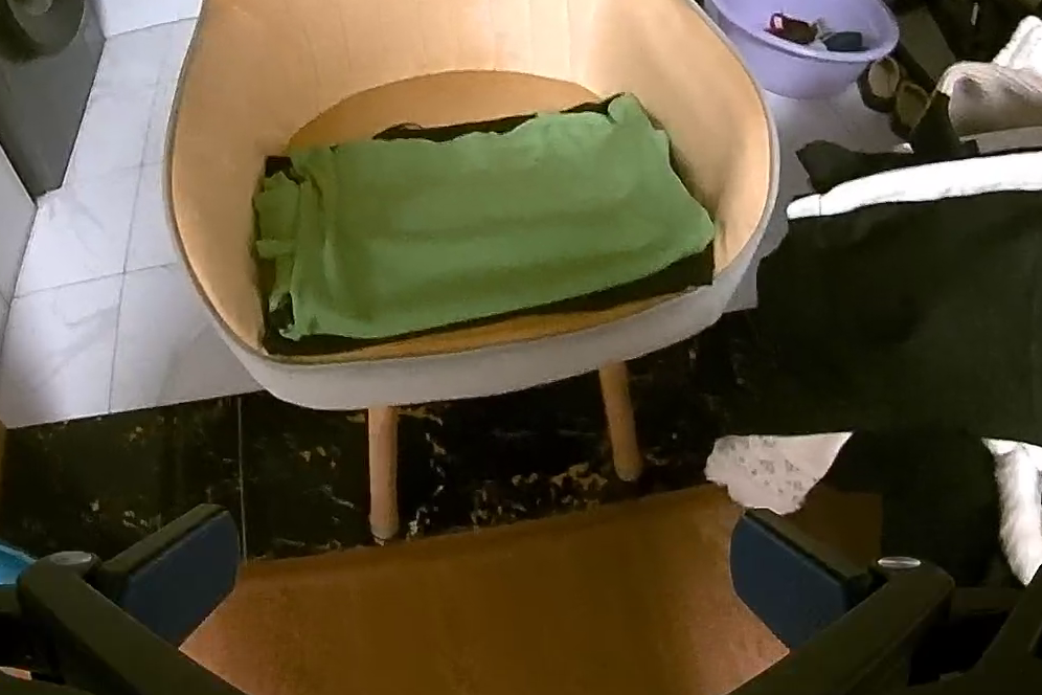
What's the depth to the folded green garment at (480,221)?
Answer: 71.6 cm
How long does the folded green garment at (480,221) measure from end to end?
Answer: 40.7 cm
